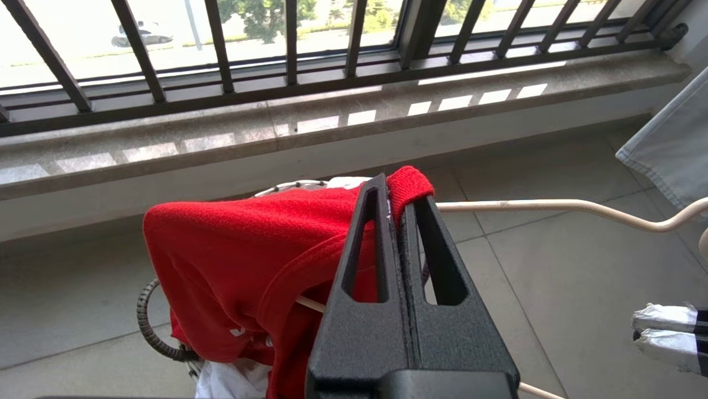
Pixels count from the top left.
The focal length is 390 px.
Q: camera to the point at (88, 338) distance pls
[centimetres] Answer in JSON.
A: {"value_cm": 82.0}
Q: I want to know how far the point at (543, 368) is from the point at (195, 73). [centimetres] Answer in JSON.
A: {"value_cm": 100.2}
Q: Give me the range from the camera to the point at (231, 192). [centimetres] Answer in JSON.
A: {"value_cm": 92.1}
